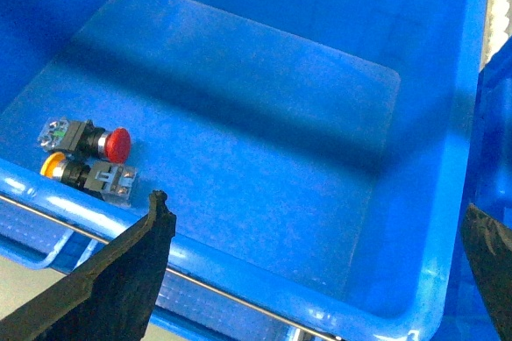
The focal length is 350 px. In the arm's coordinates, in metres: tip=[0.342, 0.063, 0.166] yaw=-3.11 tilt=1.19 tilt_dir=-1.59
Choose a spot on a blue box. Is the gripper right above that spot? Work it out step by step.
Blue box: at (263, 131)
Going straight down, the gripper lands at: (283, 293)
Error right in the image ~ -0.011 m
Error up in the image ~ 0.202 m
Image right, in the arm's axes = (cos(yaw), sin(yaw)) = (cos(-3.11), sin(-3.11)) = (-1.000, -0.032)
Image up, in the arm's axes = (-sin(yaw), cos(yaw)) = (0.032, -1.000)
Move = error right * image right + error up * image up = -0.011 * (-1.000, -0.032) + 0.202 * (0.032, -1.000) = (0.017, -0.202) m
Goal = tip + move = (0.342, 0.063) + (0.017, -0.202) = (0.359, -0.139) m
Distance to move = sqrt(0.017**2 + (-0.202)**2) = 0.203 m
Lined up (within 0.02 m)? 0.203 >= 0.02, so no
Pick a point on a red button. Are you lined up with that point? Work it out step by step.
Red button: at (92, 140)
Going straight down, the gripper lands at: (283, 293)
Error right in the image ~ -0.174 m
Error up in the image ~ 0.158 m
Image right, in the arm's axes = (cos(yaw), sin(yaw)) = (cos(-3.11), sin(-3.11)) = (-1.000, -0.032)
Image up, in the arm's axes = (-sin(yaw), cos(yaw)) = (0.032, -1.000)
Move = error right * image right + error up * image up = -0.174 * (-1.000, -0.032) + 0.158 * (0.032, -1.000) = (0.179, -0.152) m
Goal = tip + move = (0.342, 0.063) + (0.179, -0.152) = (0.521, -0.089) m
Distance to move = sqrt(0.179**2 + (-0.152)**2) = 0.235 m
Lined up (within 0.02 m)? 0.235 >= 0.02, so no
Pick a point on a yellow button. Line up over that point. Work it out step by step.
Yellow button: at (85, 175)
Going straight down, the gripper lands at: (283, 293)
Error right in the image ~ -0.167 m
Error up in the image ~ 0.119 m
Image right, in the arm's axes = (cos(yaw), sin(yaw)) = (cos(-3.11), sin(-3.11)) = (-1.000, -0.032)
Image up, in the arm's axes = (-sin(yaw), cos(yaw)) = (0.032, -1.000)
Move = error right * image right + error up * image up = -0.167 * (-1.000, -0.032) + 0.119 * (0.032, -1.000) = (0.171, -0.114) m
Goal = tip + move = (0.342, 0.063) + (0.171, -0.114) = (0.513, -0.051) m
Distance to move = sqrt(0.171**2 + (-0.114)**2) = 0.206 m
Lined up before the move (within 0.02 m)? 0.206 >= 0.02, so no
